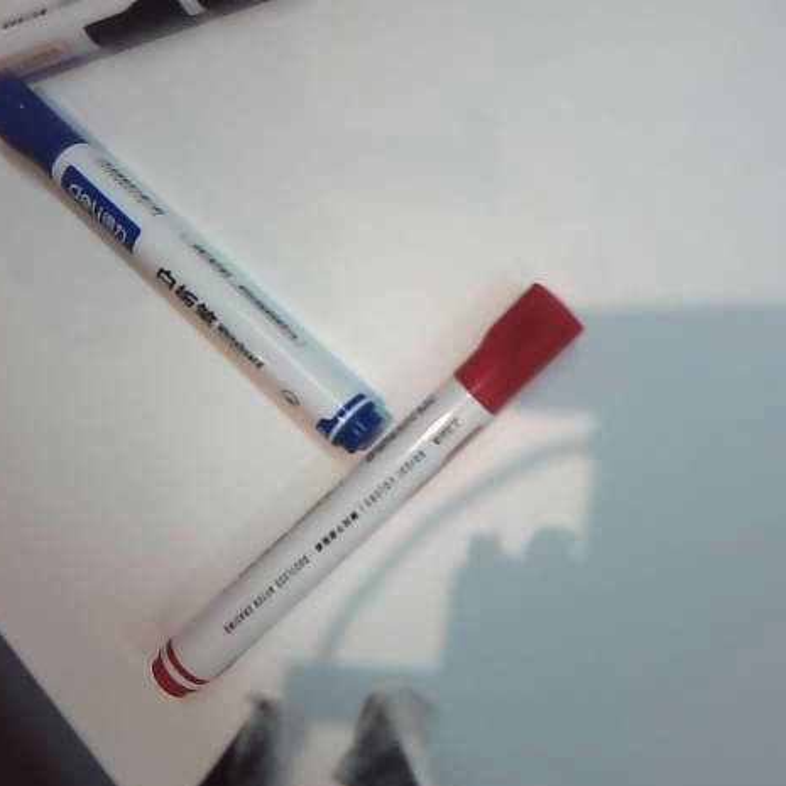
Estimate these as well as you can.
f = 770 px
The distance between the lens and the red cap located at column 538, row 328 is 19 centimeters.
Pointing the fingers straight at the blue marker located at column 188, row 271 calls for a shift of 5 centimeters to the left and 0 centimeters up.
Measured left/right from the fingertips, the red cap located at column 538, row 328 sits 4 centimeters to the right.
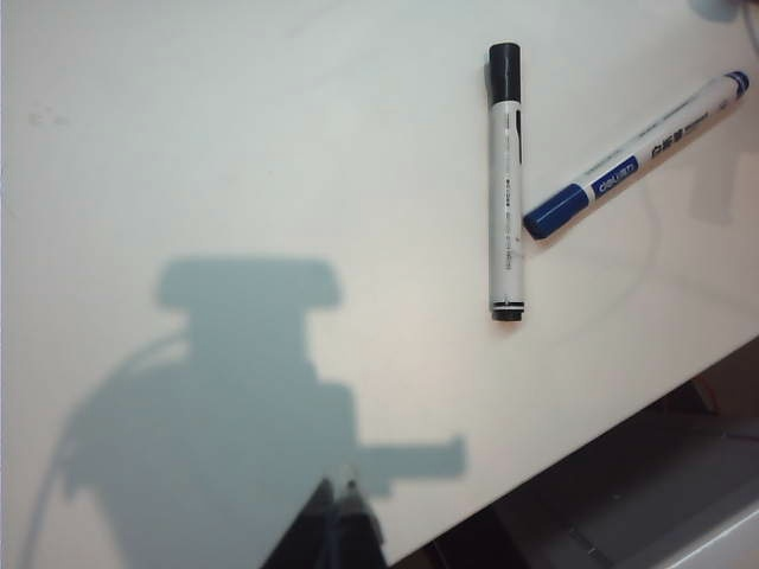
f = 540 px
The distance between the lens and the blue marker located at column 728, row 88 is 29 centimeters.
Pointing the fingers straight at the blue marker located at column 728, row 88 calls for a shift of 19 centimeters to the right and 3 centimeters up.
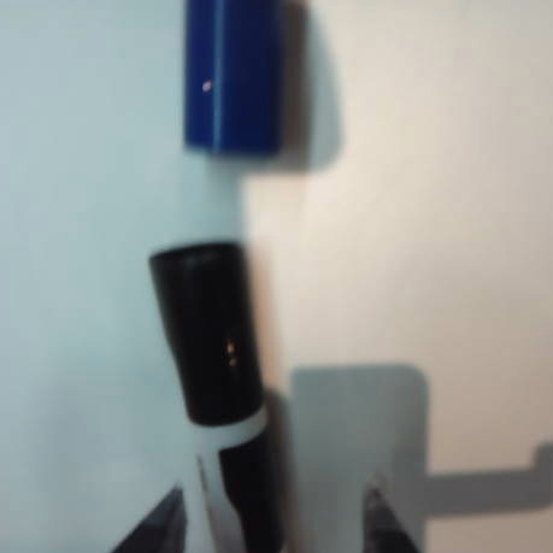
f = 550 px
The distance between the lens and the black marker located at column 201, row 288 is 10 centimeters.
Pointing the fingers straight at the black marker calls for a shift of 1 centimeter to the left and 3 centimeters up.
